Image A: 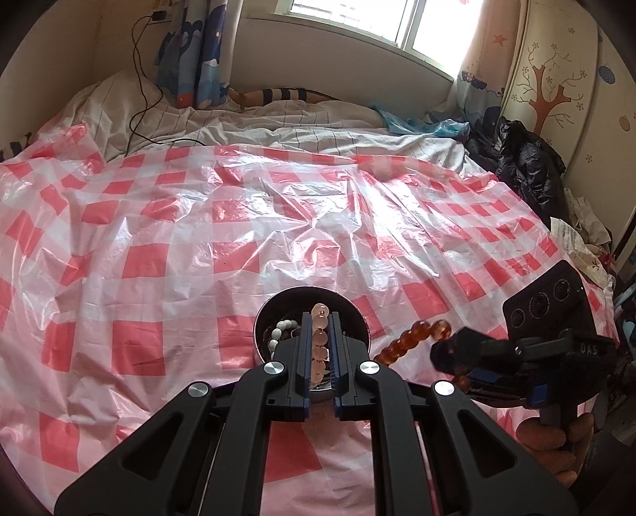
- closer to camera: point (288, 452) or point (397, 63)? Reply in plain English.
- Point (288, 452) is nearer.
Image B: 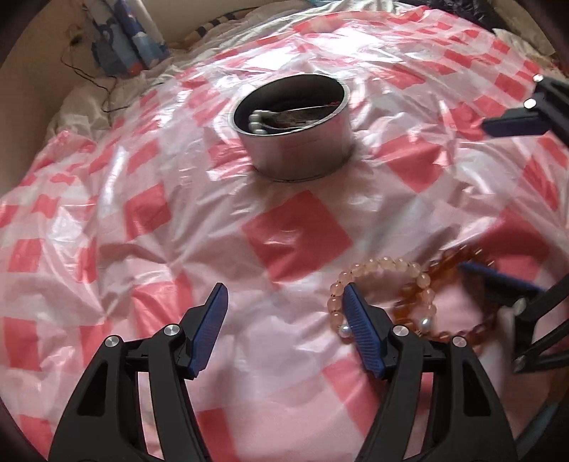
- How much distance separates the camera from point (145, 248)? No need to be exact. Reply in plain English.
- Depth: 17cm.
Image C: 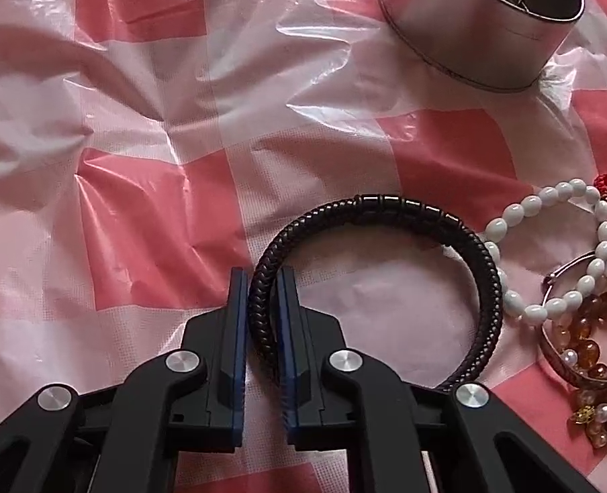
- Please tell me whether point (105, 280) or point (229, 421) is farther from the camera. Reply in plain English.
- Looks like point (105, 280).
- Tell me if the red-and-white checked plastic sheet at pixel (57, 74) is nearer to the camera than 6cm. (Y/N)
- N
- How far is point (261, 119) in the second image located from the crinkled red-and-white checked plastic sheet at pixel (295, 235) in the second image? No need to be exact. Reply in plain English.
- It's about 10cm.
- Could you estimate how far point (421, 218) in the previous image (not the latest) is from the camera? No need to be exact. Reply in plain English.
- The depth is 12cm.
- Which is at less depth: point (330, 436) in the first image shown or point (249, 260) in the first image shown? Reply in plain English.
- The nearer one is point (330, 436) in the first image shown.
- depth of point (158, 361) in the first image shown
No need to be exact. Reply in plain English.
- About 17cm from the camera.
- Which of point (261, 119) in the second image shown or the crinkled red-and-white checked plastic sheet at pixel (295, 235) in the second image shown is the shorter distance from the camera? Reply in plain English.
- Looks like the crinkled red-and-white checked plastic sheet at pixel (295, 235) in the second image shown.
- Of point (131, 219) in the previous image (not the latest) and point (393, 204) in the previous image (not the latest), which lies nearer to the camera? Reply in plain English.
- It looks like point (393, 204) in the previous image (not the latest) is nearer.
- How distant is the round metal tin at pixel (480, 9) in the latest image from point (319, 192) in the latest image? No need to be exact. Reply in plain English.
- Around 10cm, point to point.
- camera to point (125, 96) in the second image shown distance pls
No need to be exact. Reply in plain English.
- About 47cm.
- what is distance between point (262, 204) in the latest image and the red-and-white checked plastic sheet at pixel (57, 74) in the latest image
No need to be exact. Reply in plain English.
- I get 9cm.
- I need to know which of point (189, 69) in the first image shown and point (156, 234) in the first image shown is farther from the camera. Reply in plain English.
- Point (189, 69) in the first image shown is further.
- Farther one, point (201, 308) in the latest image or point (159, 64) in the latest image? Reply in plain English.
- Point (159, 64) in the latest image lies farther out.
